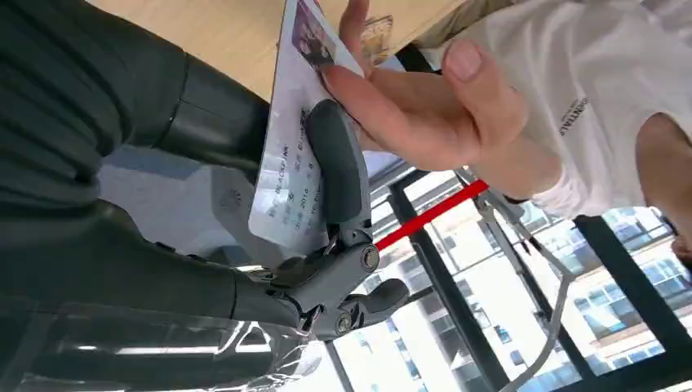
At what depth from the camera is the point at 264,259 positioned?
44.38 inches

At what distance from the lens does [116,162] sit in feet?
4.760
